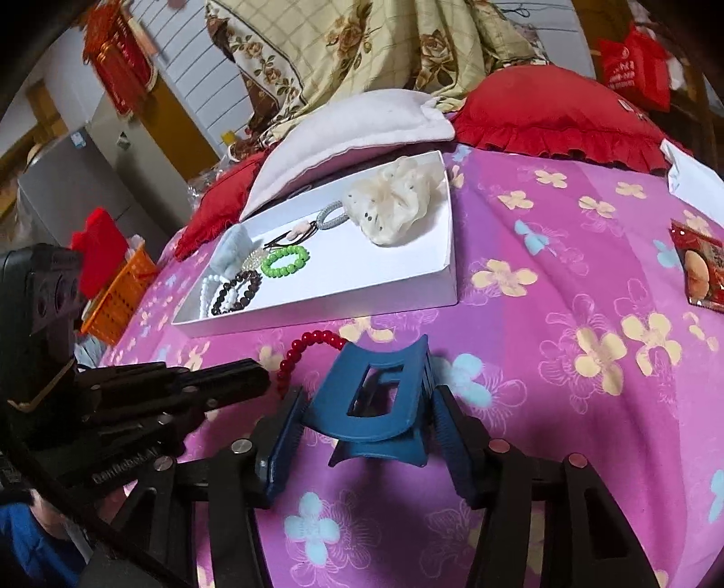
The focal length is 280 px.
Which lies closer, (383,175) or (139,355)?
(383,175)

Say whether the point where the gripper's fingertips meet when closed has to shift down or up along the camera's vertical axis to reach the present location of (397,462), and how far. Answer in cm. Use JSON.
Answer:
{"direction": "down", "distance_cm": 3.6}

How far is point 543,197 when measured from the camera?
0.20 meters

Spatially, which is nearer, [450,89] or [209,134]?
[450,89]

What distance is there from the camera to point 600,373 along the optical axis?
106mm

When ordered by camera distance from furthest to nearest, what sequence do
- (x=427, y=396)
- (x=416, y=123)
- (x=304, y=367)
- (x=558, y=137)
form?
(x=416, y=123) > (x=558, y=137) > (x=304, y=367) > (x=427, y=396)

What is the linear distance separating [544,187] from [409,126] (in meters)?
0.22

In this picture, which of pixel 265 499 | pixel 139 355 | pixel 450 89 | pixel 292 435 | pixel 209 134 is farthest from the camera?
pixel 209 134

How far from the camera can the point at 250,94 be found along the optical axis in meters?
0.72

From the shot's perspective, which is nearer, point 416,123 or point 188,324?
point 188,324

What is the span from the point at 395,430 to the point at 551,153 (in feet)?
1.14

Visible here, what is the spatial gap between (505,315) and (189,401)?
17.9 cm

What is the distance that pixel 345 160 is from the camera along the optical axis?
1.307ft

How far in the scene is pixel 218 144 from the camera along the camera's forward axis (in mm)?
1066

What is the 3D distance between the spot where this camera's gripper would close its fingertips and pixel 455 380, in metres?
0.05

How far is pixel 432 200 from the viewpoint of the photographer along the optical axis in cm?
25.5

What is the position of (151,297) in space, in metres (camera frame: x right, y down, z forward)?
(-0.542, -0.061, 0.559)

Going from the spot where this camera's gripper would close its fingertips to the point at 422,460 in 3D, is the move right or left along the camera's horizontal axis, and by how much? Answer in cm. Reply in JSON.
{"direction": "right", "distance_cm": 2.2}

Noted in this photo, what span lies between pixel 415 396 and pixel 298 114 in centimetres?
104.8

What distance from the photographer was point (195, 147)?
106.8 centimetres

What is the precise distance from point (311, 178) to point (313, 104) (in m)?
0.59

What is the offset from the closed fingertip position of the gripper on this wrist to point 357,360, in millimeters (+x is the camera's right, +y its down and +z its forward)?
(-4, -17, 8)

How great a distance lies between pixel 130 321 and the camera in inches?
21.65

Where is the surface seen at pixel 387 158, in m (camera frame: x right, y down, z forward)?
(0.038, -0.269, 0.405)

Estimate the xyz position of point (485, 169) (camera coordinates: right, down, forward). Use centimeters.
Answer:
(14.0, -17.5, 26.5)

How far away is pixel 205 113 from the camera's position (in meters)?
0.93

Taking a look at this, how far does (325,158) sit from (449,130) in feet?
0.64
